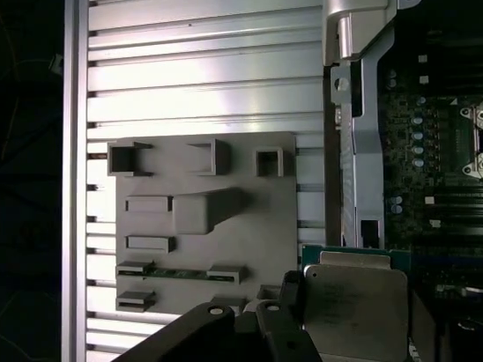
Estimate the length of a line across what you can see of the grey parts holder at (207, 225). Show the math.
Actual size: about 21.7 cm
Opposite edges: (116, 227), (296, 219)
Apparent size = sqrt((296 - 116)^2 + (227 - 219)^2) = 180 px
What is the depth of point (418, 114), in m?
0.342
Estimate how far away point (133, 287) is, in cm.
41.5
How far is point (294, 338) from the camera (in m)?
0.100
